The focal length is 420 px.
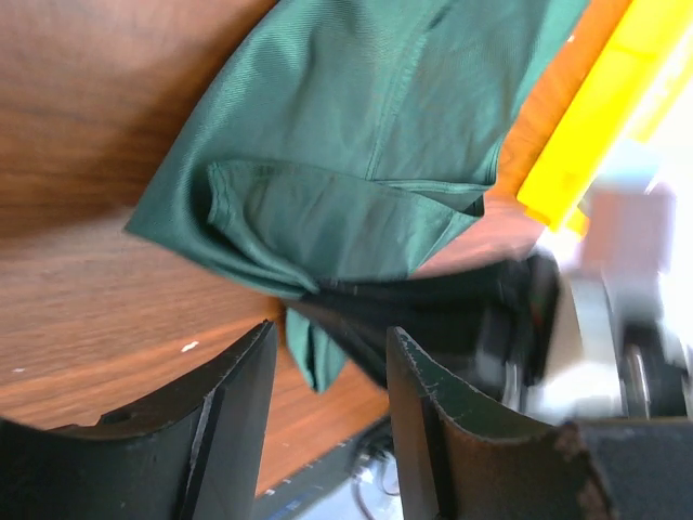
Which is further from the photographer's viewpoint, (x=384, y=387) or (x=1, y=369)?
(x=384, y=387)

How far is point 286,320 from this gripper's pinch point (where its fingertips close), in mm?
124

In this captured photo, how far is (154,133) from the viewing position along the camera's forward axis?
144mm

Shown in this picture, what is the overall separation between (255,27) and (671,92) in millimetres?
649

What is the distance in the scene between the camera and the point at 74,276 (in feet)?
0.493

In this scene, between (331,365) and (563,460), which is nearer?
(563,460)

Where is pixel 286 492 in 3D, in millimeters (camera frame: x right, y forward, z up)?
(-73, 454, -248)

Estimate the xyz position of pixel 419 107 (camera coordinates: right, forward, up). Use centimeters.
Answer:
(3.9, 25.0, 9.2)

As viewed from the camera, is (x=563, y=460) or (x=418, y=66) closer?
(x=563, y=460)

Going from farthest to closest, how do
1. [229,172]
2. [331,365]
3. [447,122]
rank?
[331,365] → [447,122] → [229,172]

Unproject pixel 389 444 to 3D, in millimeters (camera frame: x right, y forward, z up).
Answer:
(51, 596, -257)

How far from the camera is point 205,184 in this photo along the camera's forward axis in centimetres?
16.9

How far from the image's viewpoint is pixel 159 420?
2.68 inches

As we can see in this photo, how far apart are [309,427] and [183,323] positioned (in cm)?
24.1

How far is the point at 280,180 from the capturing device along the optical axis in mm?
200

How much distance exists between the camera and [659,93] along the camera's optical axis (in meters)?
0.549

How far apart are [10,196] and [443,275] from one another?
0.521ft

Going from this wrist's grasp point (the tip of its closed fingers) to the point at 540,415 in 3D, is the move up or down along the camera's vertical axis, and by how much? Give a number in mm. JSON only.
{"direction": "down", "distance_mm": 30}

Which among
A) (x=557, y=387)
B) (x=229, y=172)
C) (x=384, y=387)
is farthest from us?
(x=384, y=387)

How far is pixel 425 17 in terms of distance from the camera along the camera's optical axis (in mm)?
208

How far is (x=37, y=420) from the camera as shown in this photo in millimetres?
172

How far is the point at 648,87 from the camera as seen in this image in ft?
1.316

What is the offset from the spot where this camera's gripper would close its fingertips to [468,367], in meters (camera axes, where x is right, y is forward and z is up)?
(0.049, 0.002, -0.013)

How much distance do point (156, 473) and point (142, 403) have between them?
0.029m

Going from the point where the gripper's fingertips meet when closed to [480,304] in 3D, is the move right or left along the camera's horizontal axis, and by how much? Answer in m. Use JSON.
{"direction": "right", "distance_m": 0.058}

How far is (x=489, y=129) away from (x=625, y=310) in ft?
0.820

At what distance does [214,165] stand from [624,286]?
0.476ft
